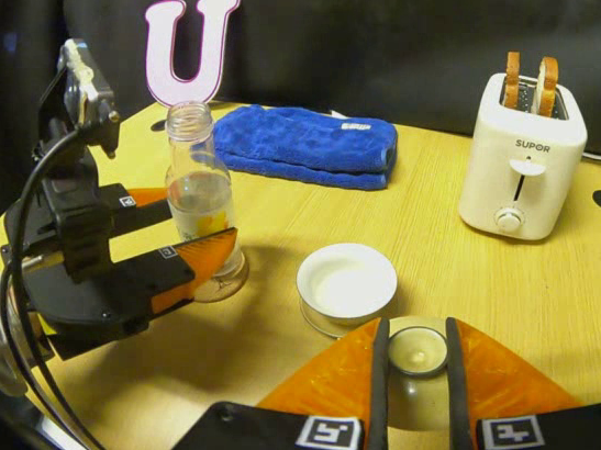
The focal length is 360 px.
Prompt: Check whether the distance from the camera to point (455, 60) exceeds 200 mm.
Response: Yes

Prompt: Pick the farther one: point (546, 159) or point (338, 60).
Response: point (338, 60)

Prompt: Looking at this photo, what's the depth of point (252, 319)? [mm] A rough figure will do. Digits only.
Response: 360

